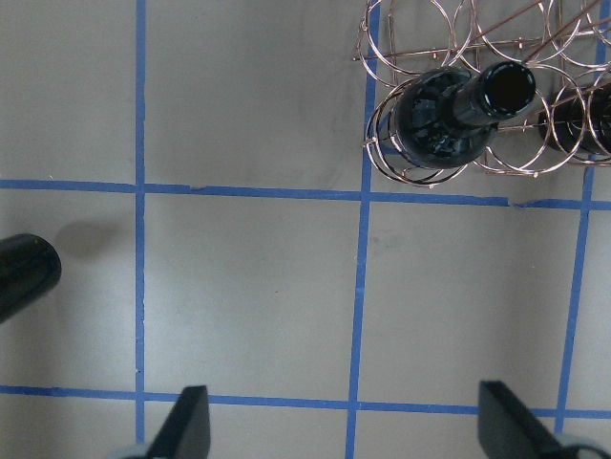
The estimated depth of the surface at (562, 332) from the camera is 0.493 m.
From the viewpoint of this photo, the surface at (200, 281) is 0.491 m away.
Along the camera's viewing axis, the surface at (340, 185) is 0.477 m out.
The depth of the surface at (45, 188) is 0.481 m.
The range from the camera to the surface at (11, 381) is 0.508 m.
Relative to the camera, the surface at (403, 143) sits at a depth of 0.317 m.
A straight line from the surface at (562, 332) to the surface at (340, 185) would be 0.299 m long.
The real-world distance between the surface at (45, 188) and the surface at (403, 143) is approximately 0.393 m.
